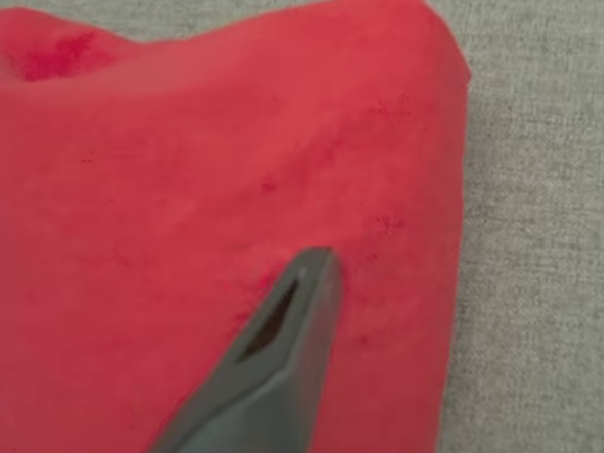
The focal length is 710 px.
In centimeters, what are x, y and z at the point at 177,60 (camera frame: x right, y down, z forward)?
(-2.3, -3.2, 14.3)

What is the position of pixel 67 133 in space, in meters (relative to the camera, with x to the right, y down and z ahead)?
(-0.041, -0.017, 0.138)

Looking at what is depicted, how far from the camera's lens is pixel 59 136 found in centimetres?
13.9

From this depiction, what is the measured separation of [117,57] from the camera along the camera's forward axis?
0.512 feet

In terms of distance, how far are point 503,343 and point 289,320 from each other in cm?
5.7

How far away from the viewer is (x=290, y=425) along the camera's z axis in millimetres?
87

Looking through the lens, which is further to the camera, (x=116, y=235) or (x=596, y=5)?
(x=596, y=5)

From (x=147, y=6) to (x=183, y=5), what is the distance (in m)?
0.011

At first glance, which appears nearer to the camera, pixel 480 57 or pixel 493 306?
pixel 493 306

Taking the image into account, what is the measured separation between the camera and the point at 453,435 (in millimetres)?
128

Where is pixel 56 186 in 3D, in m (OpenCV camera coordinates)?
(-0.043, -0.007, 0.137)

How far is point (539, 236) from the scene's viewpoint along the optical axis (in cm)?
14.0

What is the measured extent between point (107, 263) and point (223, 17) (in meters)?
0.095

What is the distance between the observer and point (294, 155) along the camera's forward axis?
126 millimetres

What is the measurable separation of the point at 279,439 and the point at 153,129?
69 millimetres

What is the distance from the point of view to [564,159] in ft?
0.481

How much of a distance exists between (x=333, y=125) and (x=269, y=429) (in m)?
0.059

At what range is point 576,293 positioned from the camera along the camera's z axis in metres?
0.132

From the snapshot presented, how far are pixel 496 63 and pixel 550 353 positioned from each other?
7.4 centimetres

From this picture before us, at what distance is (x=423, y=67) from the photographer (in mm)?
127

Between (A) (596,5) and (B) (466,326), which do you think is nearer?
(B) (466,326)
